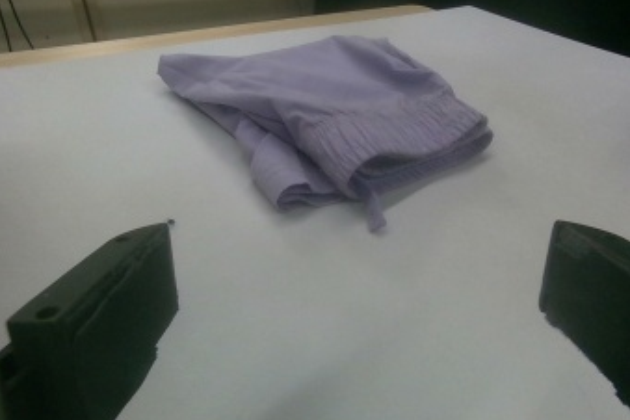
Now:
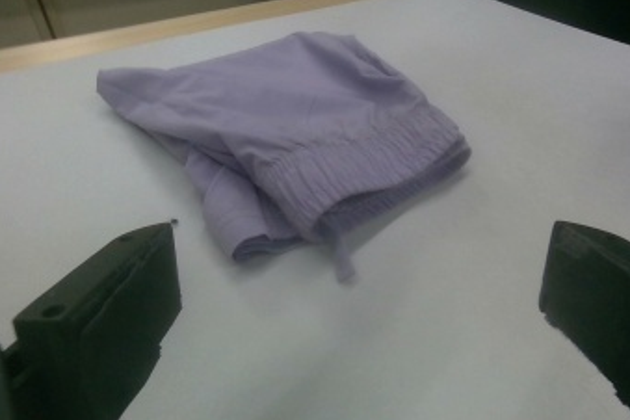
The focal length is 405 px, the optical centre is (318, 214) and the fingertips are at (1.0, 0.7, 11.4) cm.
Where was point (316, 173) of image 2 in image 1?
[355, 134]
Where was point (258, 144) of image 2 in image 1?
[304, 109]
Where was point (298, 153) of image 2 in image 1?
[339, 117]
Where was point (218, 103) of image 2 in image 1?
[267, 81]
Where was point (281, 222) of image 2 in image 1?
[320, 179]
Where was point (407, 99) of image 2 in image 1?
[435, 88]
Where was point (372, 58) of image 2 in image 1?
[402, 56]
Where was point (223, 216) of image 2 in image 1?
[271, 168]
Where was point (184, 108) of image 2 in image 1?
[237, 83]
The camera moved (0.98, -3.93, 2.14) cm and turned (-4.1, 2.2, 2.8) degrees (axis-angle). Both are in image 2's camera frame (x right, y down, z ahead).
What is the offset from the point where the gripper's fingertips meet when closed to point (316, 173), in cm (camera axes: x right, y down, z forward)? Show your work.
In image 1: (355, 134)
Lens distortion: small
Without the rotation = (355, 134) rotated by (4.1, -2.2, -2.8) degrees = (335, 102)
Parallax in y = 102 - 173 = -71 px
Pixels from centre = 102 - 214 = -112 px
Depth = (focal length * move down - pixels from centre * move ahead) / parallax = (405 * (-3.93) - (-112) * 2.14) / (-71) = (-1591.65 - (-239.68)) / (-71) = -1351.97 / (-71) = 19.0 cm
Right of the camera = (x - centre x) * depth / focal length = (316 - 318) * 19.0 / 405 = -0.1 cm
Down from the camera = (y - centre y) * depth / focal length = (173 - 214) * 19.0 / 405 = -1.9 cm
From the fingertips = (right, down, depth) - fingertips = (-0.1, -1.9, 19.0) - (1.0, 0.7, 11.4) = (-1.1, -2.6, 7.6) cm
Is that point where the fingertips would close? no
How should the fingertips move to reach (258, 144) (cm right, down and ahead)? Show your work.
In image 1: (304, 109)
Lens distortion: small
Without the rotation = (304, 109) rotated by (4.1, -2.2, -2.8) degrees = (282, 78)
Parallax in y = 78 - 144 = -66 px
Pixels from centre = 78 - 214 = -136 px
Depth = (focal length * move down - pixels from centre * move ahead) / parallax = (405 * (-3.93) - (-136) * 2.14) / (-66) = (-1591.65 - (-291.04)) / (-66) = -1300.61 / (-66) = 19.7 cm
Right of the camera = (x - centre x) * depth / focal length = (258 - 318) * 19.7 / 405 = -2.9 cm
Down from the camera = (y - centre y) * depth / focal length = (144 - 214) * 19.7 / 405 = -3.4 cm
From the fingertips = (right, down, depth) - fingertips = (-2.9, -3.4, 19.7) - (1.0, 0.7, 11.4) = (-3.9, -4.1, 8.3) cm
Is that point where the fingertips would close? no
